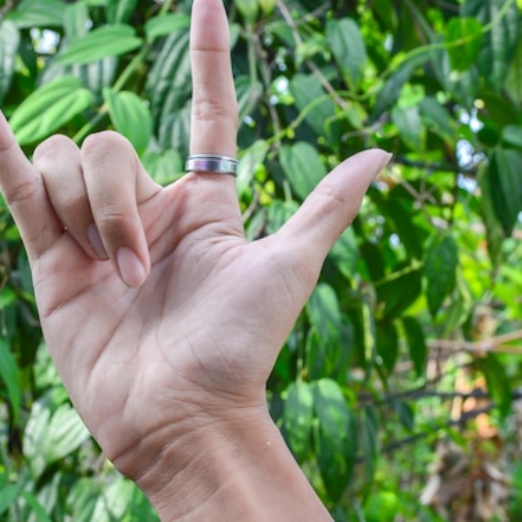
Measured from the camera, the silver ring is 63.7 centimetres away.
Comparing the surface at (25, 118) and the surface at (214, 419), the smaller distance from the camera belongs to the surface at (214, 419).
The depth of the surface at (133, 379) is 60.5 centimetres.
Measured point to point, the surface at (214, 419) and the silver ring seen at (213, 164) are 10.1 centimetres apart.
